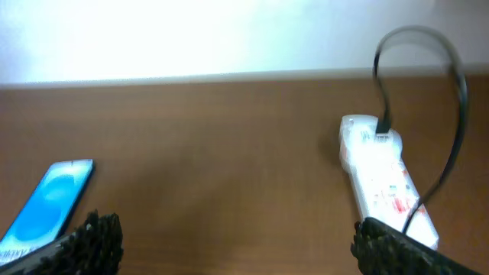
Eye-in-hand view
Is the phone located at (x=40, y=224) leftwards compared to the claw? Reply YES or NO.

YES

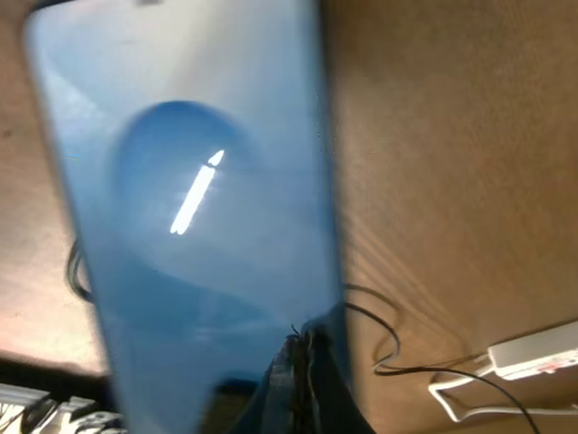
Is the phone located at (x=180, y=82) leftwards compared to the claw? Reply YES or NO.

YES

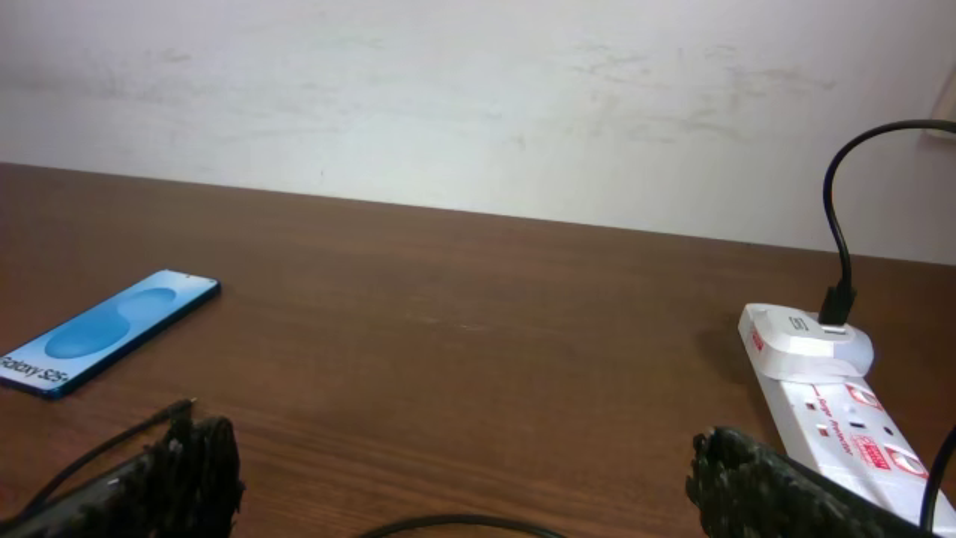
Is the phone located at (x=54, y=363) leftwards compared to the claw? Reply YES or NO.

YES

